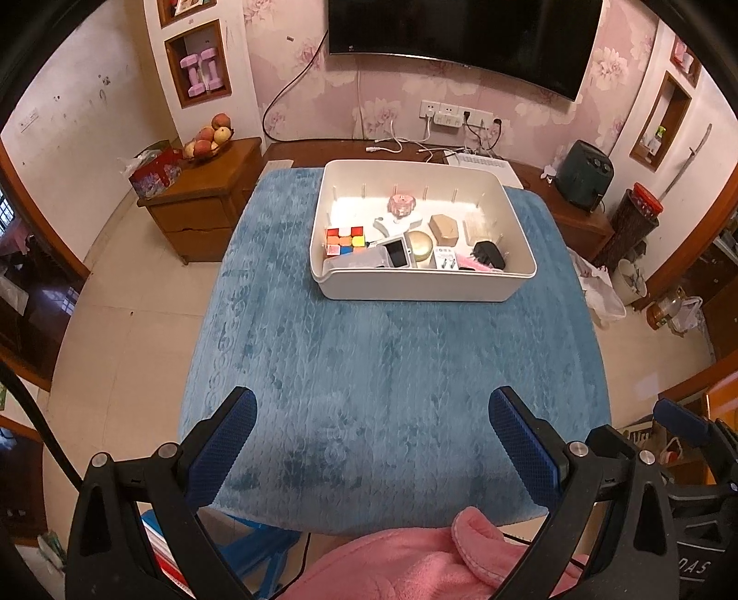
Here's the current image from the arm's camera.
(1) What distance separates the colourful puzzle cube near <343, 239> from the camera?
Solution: Approx. 0.384 m
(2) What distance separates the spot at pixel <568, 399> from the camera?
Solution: Approx. 0.328 m
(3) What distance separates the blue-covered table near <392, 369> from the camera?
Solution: Approx. 0.353 m
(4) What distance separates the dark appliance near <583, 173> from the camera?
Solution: Approx. 0.883 m
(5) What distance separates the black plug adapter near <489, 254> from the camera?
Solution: Approx. 0.422 m
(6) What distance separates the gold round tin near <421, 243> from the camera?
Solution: Approx. 0.434 m
